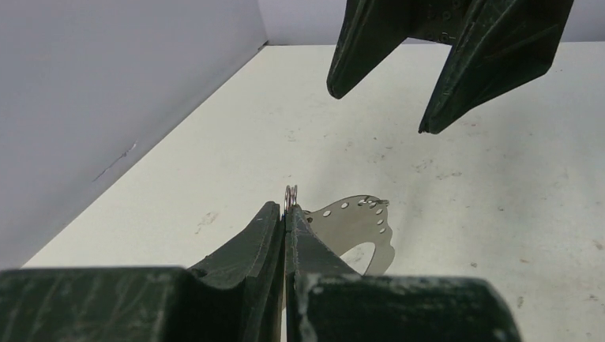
Estimate the distance between the camera and the surface at (183, 91). [mm] Use a full sentence.
=> The estimated depth of the surface at (183, 91) from the camera is 687 mm.
In the actual world, the surface at (187, 60) is how far from the surface at (92, 246)? [mm] Use a full sentence.
=> The actual distance between the surface at (187, 60) and the surface at (92, 246) is close to 406 mm.
Can you tell how far the surface at (187, 60) is from the camera? [mm] Use a full sentence.
=> Along the camera's viewing axis, the surface at (187, 60) is 680 mm out.
Which is closest to the camera between the surface at (5, 227) and the surface at (603, 21)? Use a full sentence.
=> Comparing the surface at (5, 227) with the surface at (603, 21), the nearer to the camera is the surface at (5, 227).
Which is more close to camera, the surface at (92, 246) or the surface at (294, 215)? Use a full sentence.
=> In the depth comparison of the surface at (92, 246) and the surface at (294, 215), the closer one is the surface at (294, 215).
How far are the surface at (294, 215) and the surface at (603, 21) from each other? [mm] Use a full sentence.
=> Measured in 3D, the distance from the surface at (294, 215) to the surface at (603, 21) is 744 mm.
How far off is the surface at (355, 175) from whoever took this picture? [mm] Use a full sentence.
=> The scene depth at the surface at (355, 175) is 437 mm.
